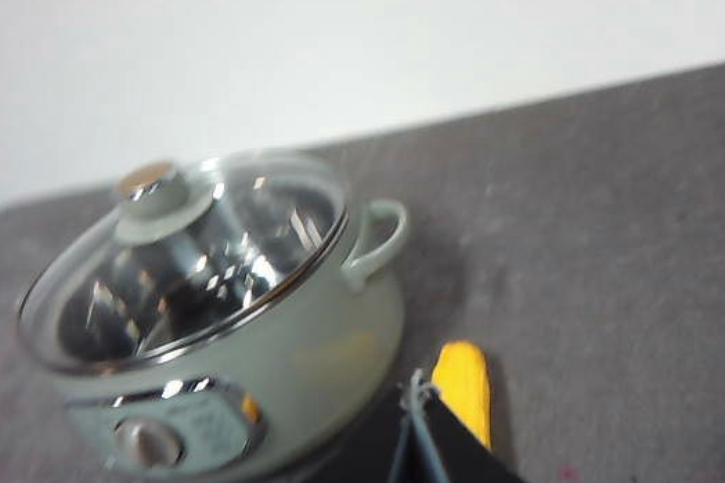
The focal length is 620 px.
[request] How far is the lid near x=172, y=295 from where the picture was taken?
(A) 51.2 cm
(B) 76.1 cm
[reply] (A) 51.2 cm
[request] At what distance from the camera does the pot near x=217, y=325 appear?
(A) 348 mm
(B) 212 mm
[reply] (A) 348 mm
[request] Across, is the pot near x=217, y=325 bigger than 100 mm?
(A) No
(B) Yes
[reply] (B) Yes
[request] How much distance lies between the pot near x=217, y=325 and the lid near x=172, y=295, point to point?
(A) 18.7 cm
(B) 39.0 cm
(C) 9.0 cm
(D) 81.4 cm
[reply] (A) 18.7 cm
